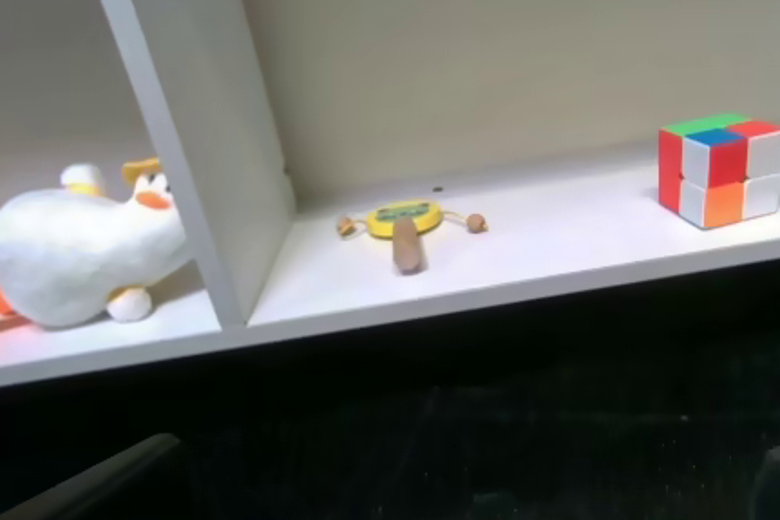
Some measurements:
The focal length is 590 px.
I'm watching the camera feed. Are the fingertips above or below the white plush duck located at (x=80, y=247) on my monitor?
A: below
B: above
A
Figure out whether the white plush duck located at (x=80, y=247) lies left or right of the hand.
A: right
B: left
B
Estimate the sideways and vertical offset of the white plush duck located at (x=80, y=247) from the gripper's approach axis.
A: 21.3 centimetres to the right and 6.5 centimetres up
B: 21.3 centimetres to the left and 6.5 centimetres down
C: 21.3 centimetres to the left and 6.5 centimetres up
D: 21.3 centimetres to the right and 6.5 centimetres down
B
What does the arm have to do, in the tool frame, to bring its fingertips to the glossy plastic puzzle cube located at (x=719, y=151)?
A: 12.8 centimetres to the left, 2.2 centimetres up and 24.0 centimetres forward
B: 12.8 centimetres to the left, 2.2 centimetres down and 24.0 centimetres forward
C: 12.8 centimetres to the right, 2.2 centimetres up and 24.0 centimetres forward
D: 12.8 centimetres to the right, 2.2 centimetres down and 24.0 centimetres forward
D
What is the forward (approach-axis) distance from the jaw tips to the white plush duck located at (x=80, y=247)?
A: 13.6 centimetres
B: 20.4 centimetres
B
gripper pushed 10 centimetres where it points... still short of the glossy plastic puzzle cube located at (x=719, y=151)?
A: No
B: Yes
B
